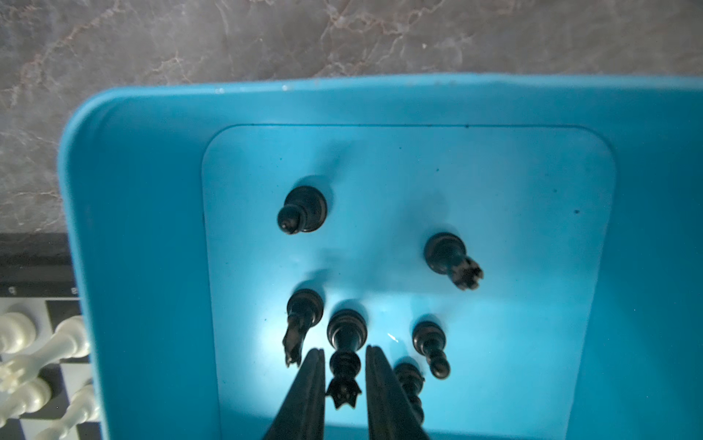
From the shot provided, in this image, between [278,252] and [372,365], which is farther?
[278,252]

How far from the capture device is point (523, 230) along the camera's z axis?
0.358 ft

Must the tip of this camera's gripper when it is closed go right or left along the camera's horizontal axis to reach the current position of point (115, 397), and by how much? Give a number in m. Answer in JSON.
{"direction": "left", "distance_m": 0.067}

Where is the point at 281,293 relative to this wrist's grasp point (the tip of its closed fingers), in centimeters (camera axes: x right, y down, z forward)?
(-3.0, -1.6, 2.8)

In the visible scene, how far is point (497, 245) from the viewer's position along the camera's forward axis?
11.1cm

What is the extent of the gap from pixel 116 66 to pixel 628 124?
20.7cm

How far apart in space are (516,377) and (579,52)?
0.453ft

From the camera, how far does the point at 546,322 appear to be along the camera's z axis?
0.379 ft

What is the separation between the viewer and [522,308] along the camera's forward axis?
0.378 ft

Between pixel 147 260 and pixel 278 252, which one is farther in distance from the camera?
pixel 278 252

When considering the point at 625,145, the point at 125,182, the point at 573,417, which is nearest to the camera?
the point at 125,182

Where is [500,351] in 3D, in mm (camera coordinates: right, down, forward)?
(76, 60, 120)

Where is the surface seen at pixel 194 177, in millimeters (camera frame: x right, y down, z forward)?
(-66, -17, 110)

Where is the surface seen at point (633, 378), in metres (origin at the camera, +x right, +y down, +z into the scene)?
(0.110, 0.057, 0.094)

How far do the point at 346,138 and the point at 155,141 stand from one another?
0.07m

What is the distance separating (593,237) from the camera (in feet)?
0.35

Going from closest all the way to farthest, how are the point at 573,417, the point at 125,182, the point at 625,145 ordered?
the point at 125,182
the point at 625,145
the point at 573,417

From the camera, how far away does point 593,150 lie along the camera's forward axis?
0.10 m

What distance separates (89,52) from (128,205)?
9.0 centimetres

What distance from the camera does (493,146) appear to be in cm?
10.4

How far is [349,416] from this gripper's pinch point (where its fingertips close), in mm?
61

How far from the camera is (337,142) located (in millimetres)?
108

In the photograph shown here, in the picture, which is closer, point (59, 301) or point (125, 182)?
point (125, 182)

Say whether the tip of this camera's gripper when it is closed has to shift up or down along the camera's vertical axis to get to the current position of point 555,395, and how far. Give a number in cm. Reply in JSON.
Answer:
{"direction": "down", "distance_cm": 3.1}

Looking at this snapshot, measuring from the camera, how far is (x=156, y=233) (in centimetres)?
8.8

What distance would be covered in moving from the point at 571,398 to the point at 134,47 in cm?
25.7

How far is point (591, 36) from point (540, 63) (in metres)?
0.02
